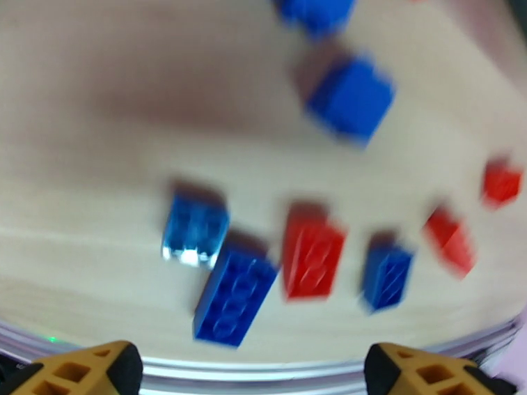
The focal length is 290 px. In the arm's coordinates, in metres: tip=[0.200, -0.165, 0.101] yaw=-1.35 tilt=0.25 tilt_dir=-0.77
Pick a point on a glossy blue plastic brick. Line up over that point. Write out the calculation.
Glossy blue plastic brick: at (241, 280)
Where the gripper would land: (224, 259)
Error right in the picture ≈ 0.009 m
Error up in the picture ≈ -0.014 m
Picture right, in the arm's axes = (cos(yaw), sin(yaw)) = (cos(-1.35), sin(-1.35)) = (0.219, -0.976)
Picture up, in the arm's axes = (-sin(yaw), cos(yaw)) = (0.976, 0.219)
Move = error right * picture right + error up * picture up = 0.009 * (0.219, -0.976) + (-0.014) * (0.976, 0.219) = (-0.012, -0.012) m
Goal = tip + move = (0.200, -0.165) + (-0.012, -0.012) = (0.188, -0.177) m
Length of the move = sqrt((-0.012)^2 + (-0.012)^2) = 0.017 m
Lined up to begin with (within 0.02 m)? 0.017 < 0.02, so yes
